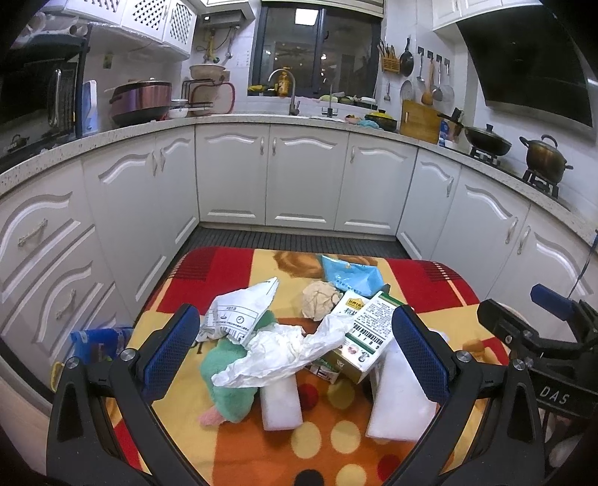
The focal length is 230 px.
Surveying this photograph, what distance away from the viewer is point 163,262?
3.302 feet

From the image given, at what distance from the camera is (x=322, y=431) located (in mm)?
173

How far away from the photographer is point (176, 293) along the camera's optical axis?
319 millimetres

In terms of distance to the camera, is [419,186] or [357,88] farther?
[357,88]

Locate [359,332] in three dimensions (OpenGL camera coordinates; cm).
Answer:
(6.3, -8.8, -21.2)

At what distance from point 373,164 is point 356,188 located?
0.194 meters

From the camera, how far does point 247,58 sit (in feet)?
4.422

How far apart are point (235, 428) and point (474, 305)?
440 millimetres

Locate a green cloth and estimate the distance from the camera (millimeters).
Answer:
[235, 402], 166 millimeters

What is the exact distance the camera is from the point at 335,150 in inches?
49.49

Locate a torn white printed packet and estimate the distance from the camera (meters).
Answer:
[239, 312], 0.210 meters

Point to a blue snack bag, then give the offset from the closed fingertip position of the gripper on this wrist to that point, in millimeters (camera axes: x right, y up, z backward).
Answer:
(351, 278), offset (80, -13, -190)

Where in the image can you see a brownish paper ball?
(319, 299)

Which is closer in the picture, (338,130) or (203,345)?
(203,345)

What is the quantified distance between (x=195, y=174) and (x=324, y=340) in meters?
1.397

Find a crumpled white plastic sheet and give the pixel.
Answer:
(284, 353)

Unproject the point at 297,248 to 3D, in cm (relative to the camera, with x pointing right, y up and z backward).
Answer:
(1.0, -1.8, -141.4)

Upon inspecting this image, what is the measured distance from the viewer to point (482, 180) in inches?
27.84

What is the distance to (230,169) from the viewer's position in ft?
4.277

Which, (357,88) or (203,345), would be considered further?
(357,88)

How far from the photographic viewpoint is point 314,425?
179mm

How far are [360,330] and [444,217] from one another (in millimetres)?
1070

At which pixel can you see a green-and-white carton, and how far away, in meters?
[368,329], 0.215 meters
